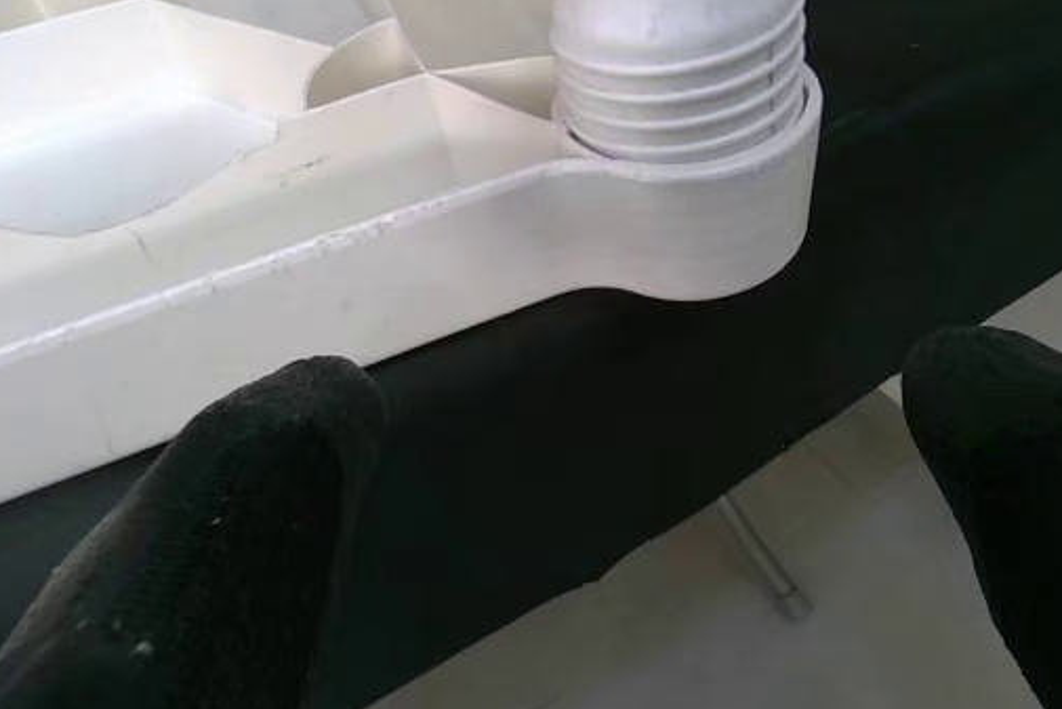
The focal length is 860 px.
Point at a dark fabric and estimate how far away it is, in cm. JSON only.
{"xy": [158, 659], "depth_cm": 5.7}
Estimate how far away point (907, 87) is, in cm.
25.3
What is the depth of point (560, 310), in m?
0.21
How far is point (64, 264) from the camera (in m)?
0.18
